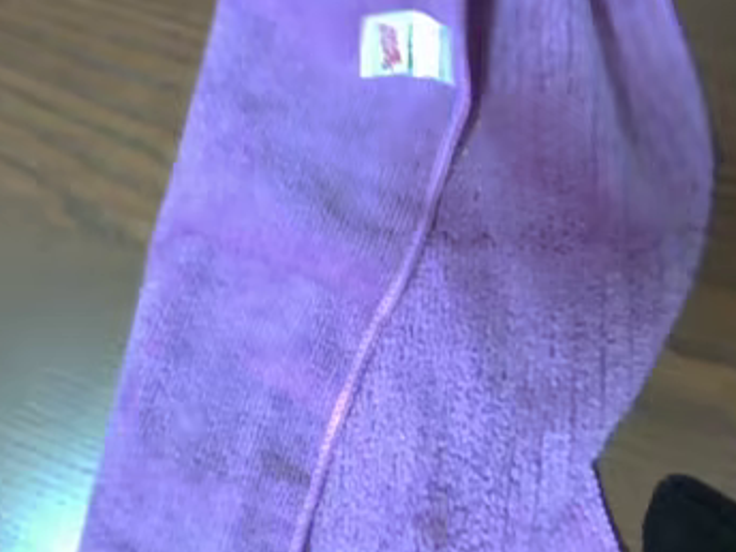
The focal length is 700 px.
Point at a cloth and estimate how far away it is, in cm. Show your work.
Position in the image: (431, 234)
Opposite edges: (157, 230), (662, 343)
Apparent span = sqrt((662 - 157)^2 + (343 - 230)^2) = 517 px
True span: about 18.0 cm
Depth = focal length * true span / apparent span = 700 * 18.0 / 517 = 24.4 cm
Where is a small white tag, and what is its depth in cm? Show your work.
Position in the image: (407, 41)
Opposite edges: (362, 41), (450, 49)
Apparent span = sqrt((450 - 362)^2 + (49 - 41)^2) = 88 px
True span: about 3.2 cm
Depth = focal length * true span / apparent span = 700 * 3.2 / 88 = 25.5 cm
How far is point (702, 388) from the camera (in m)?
0.22
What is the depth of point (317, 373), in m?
0.24
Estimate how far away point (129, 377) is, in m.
0.25
